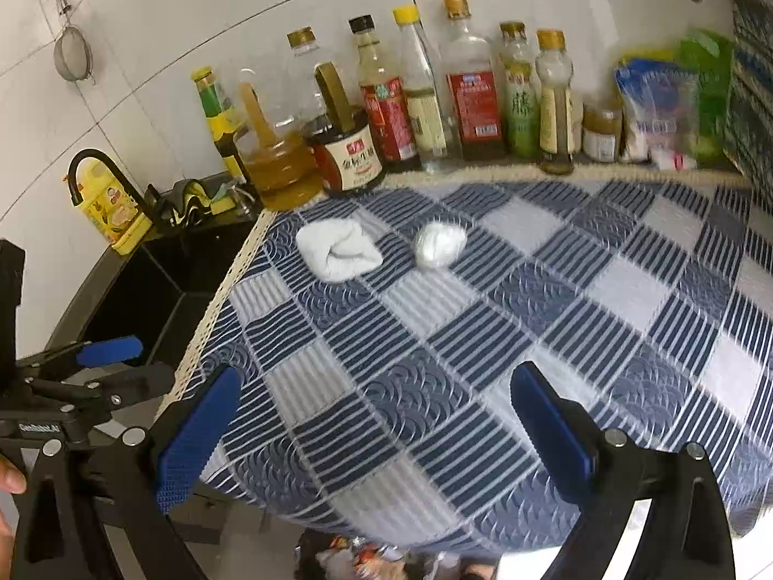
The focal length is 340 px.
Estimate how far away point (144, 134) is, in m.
0.594
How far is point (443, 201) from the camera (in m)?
0.426
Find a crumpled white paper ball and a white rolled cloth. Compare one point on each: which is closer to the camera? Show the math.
Crumpled white paper ball: at (440, 243), depth ≈ 32.4 cm
White rolled cloth: at (339, 249), depth ≈ 37.1 cm
Compare the depths: 32.4 < 37.1
Answer: crumpled white paper ball
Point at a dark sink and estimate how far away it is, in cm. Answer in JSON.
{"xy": [158, 290], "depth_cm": 71.6}
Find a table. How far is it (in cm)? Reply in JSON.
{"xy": [486, 323], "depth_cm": 29.4}
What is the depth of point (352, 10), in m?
0.371
